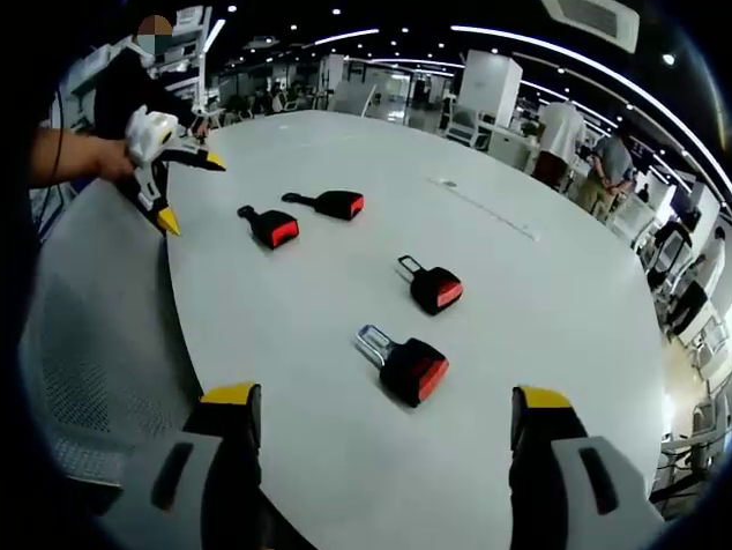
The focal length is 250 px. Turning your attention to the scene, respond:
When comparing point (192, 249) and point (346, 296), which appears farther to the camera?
point (192, 249)

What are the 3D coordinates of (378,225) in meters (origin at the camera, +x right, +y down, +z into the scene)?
(0.019, -0.078, 0.384)

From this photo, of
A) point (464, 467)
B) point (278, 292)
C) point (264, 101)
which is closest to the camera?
point (464, 467)

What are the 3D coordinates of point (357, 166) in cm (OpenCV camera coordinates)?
(-2.4, -27.7, 58.4)

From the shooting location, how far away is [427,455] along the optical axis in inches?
6.12

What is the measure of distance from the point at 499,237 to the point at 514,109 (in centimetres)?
520.8

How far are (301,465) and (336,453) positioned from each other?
0.03m

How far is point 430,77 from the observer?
12.438 feet

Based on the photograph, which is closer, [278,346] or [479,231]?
[278,346]

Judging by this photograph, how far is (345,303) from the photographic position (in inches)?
10.55

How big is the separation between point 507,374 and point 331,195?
0.36 meters

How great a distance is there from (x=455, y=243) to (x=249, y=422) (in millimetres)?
364

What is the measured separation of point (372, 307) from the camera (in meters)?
0.27

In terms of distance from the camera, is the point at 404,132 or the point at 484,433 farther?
the point at 404,132

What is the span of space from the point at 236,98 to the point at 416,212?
579.7 centimetres

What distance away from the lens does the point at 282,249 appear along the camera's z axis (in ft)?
1.07

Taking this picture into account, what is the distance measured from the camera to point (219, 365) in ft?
0.65

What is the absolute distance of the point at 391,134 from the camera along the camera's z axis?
962 mm

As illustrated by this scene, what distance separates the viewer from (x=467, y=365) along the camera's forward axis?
0.22 meters

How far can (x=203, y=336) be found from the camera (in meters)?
0.22

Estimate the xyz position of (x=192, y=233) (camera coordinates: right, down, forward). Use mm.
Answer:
(-307, -74, 347)

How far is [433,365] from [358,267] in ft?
0.53

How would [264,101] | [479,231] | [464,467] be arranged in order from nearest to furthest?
[464,467], [479,231], [264,101]
